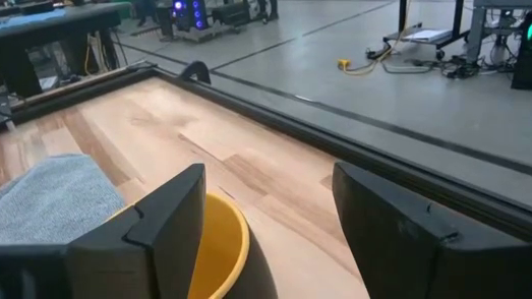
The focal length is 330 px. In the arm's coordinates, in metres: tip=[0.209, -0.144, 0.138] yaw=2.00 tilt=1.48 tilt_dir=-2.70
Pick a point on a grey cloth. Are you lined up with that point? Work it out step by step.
Grey cloth: at (57, 201)
Going straight down, the gripper lands: below the picture
Offset right in the picture ≈ -0.224 m
Offset up in the picture ≈ 0.186 m
Picture right, in the arm's axes = (cos(yaw), sin(yaw)) = (cos(2.00), sin(2.00)) = (-0.416, 0.909)
Picture up, in the arm's axes = (-sin(yaw), cos(yaw)) = (-0.909, -0.416)
Move = offset right * picture right + offset up * picture up = -0.224 * (-0.416, 0.909) + 0.186 * (-0.909, -0.416) = (-0.076, -0.281) m
New position = tip + move = (0.209, -0.144) + (-0.076, -0.281) = (0.133, -0.425) m
Distance to move = sqrt((-0.076)^2 + (-0.281)^2) = 0.291 m
Lined up (within 0.02 m)? 0.291 >= 0.02, so no
